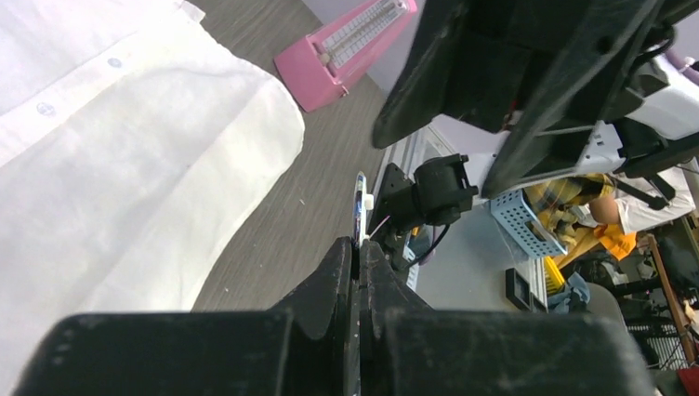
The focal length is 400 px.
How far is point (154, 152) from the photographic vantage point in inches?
15.58

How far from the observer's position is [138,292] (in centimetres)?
32.8

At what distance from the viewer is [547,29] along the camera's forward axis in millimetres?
195

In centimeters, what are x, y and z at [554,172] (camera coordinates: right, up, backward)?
(10.3, 1.3, -19.8)

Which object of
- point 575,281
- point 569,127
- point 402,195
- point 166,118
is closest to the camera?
point 569,127

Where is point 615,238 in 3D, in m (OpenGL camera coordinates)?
(1.242, -0.189, -1.826)

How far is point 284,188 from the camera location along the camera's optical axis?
51.4cm

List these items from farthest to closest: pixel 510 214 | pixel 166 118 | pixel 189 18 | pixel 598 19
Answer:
1. pixel 510 214
2. pixel 189 18
3. pixel 166 118
4. pixel 598 19

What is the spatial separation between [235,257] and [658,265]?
3.218 meters

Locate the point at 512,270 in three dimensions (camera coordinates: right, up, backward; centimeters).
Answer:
(35.3, -15.8, -85.7)

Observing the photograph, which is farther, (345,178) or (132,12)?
(345,178)

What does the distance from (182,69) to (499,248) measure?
730 mm

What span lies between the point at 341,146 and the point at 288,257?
22.2 cm

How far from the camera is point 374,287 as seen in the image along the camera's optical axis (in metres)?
0.094

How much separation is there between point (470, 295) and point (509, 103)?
58.0 cm

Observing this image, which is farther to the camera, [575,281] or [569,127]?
[575,281]

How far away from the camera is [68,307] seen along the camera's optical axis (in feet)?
0.990

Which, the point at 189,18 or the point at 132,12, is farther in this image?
the point at 189,18

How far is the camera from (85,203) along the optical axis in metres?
0.339

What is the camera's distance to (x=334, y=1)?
2.345 ft

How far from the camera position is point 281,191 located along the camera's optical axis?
507 mm

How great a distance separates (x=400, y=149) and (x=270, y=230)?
353 millimetres

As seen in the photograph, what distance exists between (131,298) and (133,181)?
0.355ft
